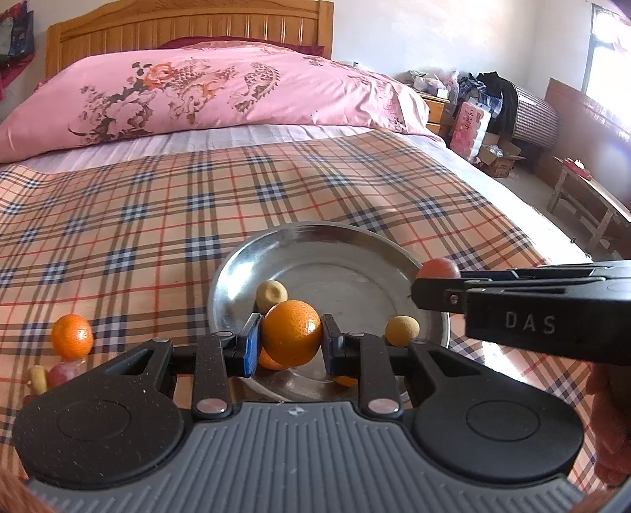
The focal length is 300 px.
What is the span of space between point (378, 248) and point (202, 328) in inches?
7.80

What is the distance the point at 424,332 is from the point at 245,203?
0.273 meters

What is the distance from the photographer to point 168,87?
0.619 m

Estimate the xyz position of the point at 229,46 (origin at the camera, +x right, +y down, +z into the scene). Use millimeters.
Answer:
(-359, -1015, 1186)

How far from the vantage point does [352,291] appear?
288 mm

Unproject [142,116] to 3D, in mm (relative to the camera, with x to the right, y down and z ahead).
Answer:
(-394, -331, 600)

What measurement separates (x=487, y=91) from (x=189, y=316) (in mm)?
2751

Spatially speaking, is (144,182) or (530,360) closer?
(530,360)

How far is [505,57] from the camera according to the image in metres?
1.986

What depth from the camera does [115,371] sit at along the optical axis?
69 mm

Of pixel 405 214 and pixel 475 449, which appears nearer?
pixel 475 449

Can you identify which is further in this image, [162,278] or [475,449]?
[162,278]

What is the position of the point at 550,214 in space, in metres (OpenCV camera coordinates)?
(2.048, -0.283, 1.743)

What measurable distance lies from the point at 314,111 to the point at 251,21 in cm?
127.7

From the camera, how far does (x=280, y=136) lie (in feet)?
2.221

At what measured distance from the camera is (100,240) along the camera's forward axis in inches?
12.33

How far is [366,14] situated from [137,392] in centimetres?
236.9

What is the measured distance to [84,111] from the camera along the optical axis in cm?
53.3

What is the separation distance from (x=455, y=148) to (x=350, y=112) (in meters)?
1.788

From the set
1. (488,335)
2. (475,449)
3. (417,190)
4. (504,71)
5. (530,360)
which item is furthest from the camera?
(504,71)

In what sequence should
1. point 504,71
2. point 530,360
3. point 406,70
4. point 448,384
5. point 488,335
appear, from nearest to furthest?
point 448,384 → point 488,335 → point 530,360 → point 406,70 → point 504,71

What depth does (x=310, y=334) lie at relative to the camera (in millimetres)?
129

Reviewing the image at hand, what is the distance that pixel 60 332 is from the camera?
0.579 ft
